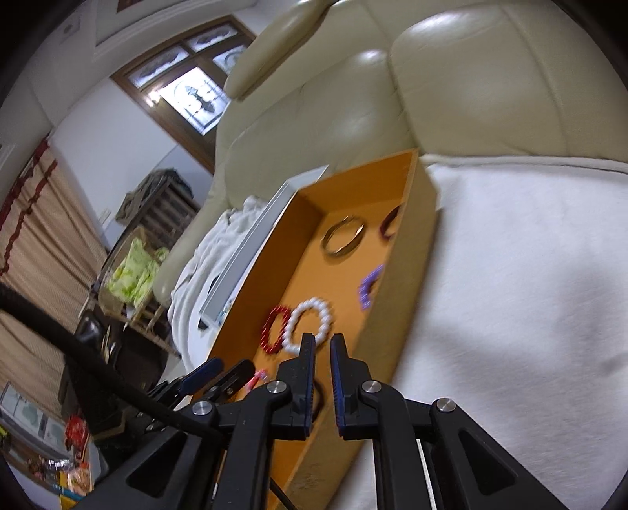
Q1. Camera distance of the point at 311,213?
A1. It's 14.1 inches away.

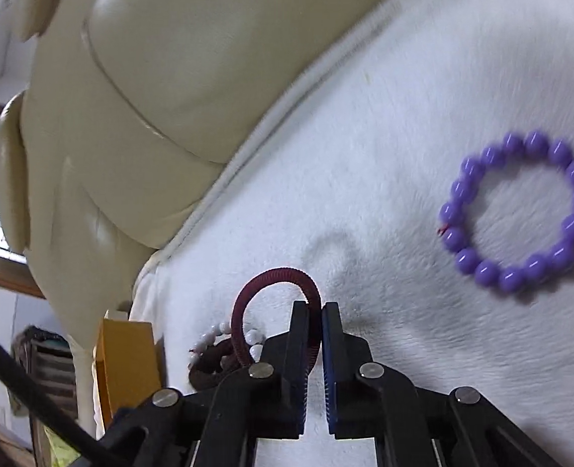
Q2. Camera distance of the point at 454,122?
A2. It's 4.1 inches away.

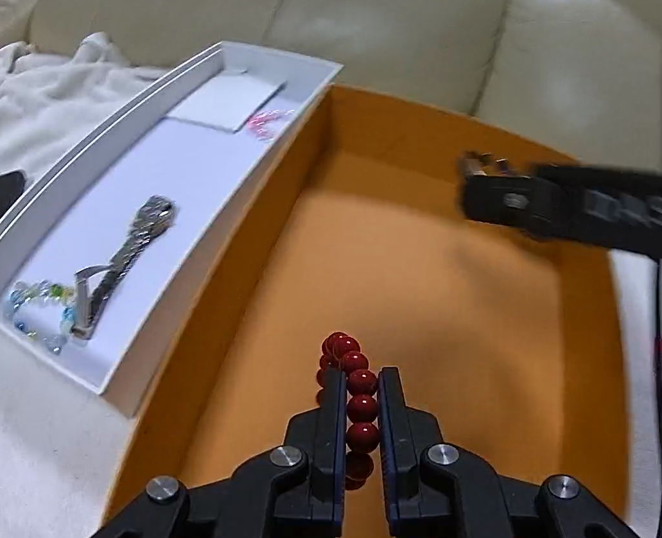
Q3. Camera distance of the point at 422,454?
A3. It's 3.0 inches away.

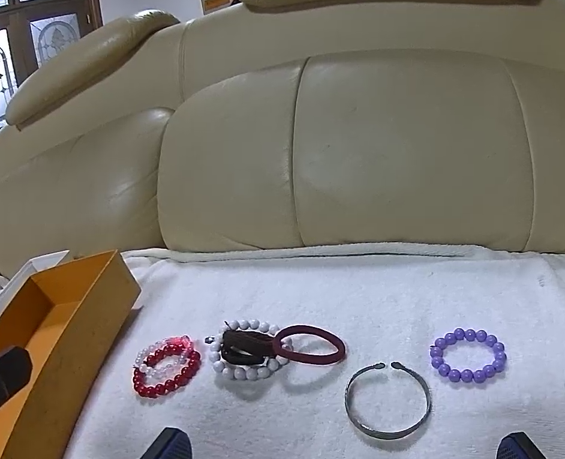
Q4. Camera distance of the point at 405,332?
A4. It's 11.1 inches away.

